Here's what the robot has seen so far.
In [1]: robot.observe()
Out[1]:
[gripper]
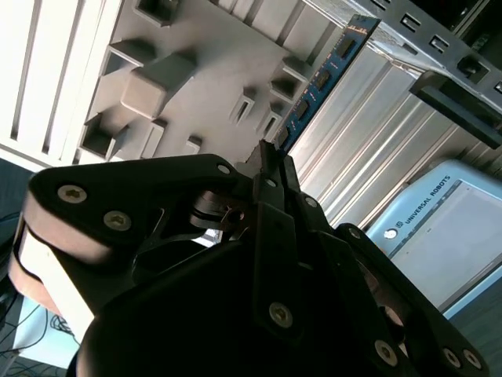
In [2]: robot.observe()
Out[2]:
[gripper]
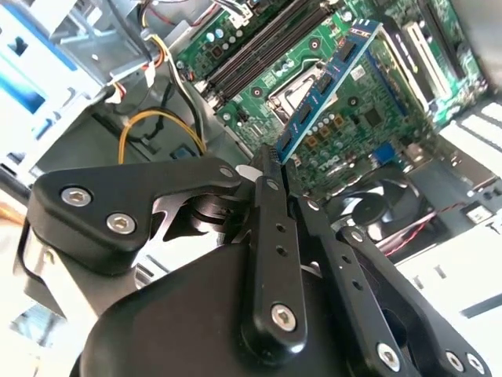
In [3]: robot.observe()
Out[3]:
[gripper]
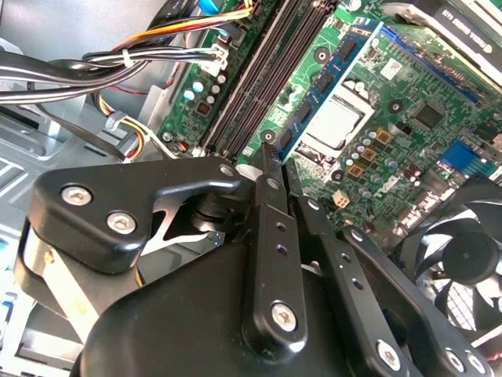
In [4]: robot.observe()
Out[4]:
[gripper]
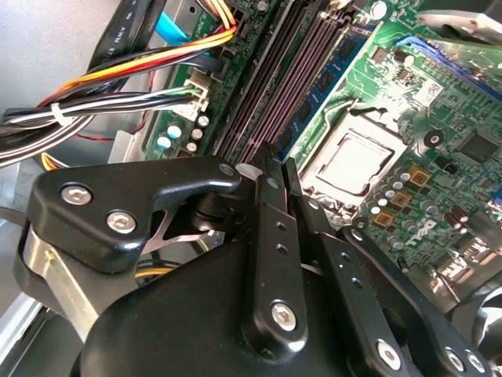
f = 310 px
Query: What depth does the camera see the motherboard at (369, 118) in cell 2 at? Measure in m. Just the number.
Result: 0.348
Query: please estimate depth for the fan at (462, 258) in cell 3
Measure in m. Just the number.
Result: 0.206
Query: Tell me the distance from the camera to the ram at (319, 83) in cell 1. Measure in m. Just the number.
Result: 0.156
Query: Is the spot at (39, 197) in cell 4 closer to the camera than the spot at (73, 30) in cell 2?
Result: yes
